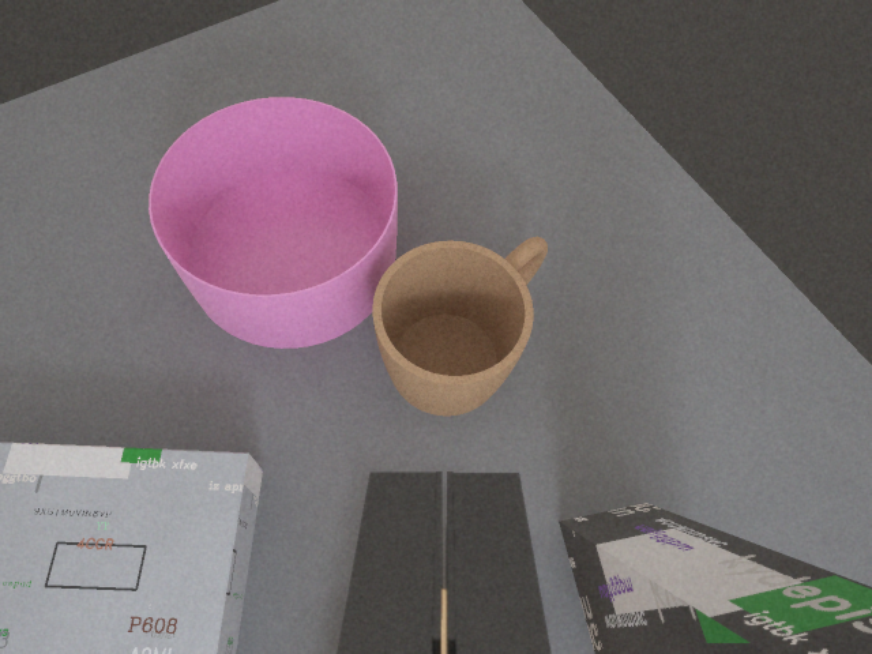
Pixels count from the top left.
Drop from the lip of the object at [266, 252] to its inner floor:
6.2 cm
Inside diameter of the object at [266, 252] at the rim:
12.8 cm
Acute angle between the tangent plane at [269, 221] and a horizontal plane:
0°
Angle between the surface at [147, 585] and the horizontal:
0°
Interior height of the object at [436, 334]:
6.5 cm
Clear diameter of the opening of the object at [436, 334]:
7.1 cm
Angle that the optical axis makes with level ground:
64°
